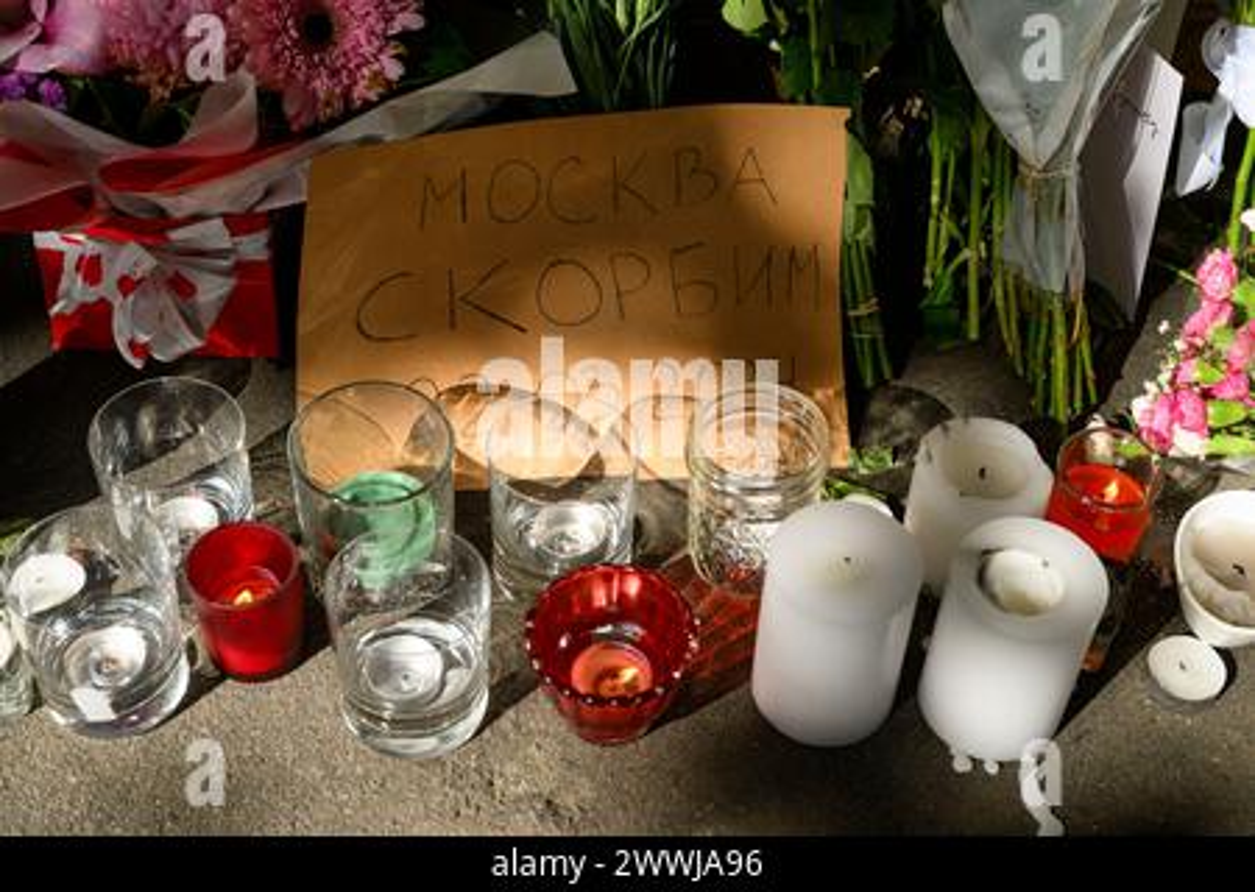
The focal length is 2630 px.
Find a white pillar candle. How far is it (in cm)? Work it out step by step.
Location: (835, 623)
Edges: (812, 745), (857, 505)
Span in the image = sqrt((857 - 812)**2 + (745 - 505)**2) = 244 px
True span ~ 10.7 cm
Distance = focal length * true span / span in the image = 2630 * 10.7 / 244 = 115.3 cm
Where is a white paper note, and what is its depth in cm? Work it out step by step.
Location: (1128, 174)
Edges: (1125, 313), (1147, 48)
Span in the image = sqrt((1147 - 1125)**2 + (313 - 48)**2) = 266 px
True span ~ 13.4 cm
Distance = focal length * true span / span in the image = 2630 * 13.4 / 266 = 132.5 cm
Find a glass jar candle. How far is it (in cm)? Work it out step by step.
Location: (751, 478)
Edges: (715, 583), (782, 388)
Span in the image = sqrt((782 - 715)**2 + (583 - 388)**2) = 206 px
True span ~ 10.1 cm
Distance = focal length * true span / span in the image = 2630 * 10.1 / 206 = 128.9 cm
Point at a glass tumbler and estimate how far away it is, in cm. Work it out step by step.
Location: (411, 648)
Edges: (389, 542), (430, 756)
Span in the image = sqrt((430 - 389)**2 + (756 - 542)**2) = 218 px
True span ~ 10.1 cm
Distance = focal length * true span / span in the image = 2630 * 10.1 / 218 = 121.8 cm
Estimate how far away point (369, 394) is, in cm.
128.2
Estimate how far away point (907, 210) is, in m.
1.412
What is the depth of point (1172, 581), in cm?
127.4
